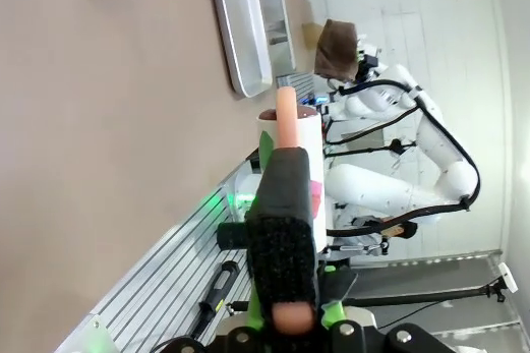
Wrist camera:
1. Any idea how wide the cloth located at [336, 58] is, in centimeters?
About 10.1 cm across.
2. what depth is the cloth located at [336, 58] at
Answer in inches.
Roughly 35.8 in from the viewpoint.
